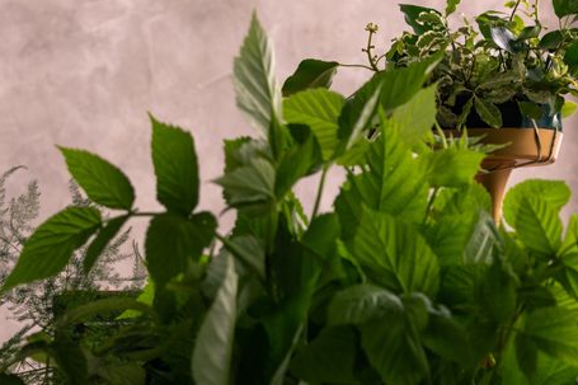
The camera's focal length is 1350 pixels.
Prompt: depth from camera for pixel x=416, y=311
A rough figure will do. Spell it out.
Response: one hundred six centimetres

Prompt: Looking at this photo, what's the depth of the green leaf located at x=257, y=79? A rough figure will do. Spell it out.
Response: one hundred nine centimetres

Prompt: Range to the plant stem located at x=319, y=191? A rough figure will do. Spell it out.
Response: one hundred twelve centimetres

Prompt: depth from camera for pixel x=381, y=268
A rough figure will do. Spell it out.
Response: one hundred eleven centimetres

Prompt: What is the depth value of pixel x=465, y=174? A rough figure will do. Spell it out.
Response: one hundred twenty-four centimetres

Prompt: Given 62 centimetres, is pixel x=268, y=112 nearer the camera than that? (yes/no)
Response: no

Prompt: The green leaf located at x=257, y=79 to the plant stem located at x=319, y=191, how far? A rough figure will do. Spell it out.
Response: eleven centimetres

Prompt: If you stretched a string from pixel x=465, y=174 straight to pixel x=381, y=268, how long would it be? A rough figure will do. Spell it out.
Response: eighteen centimetres

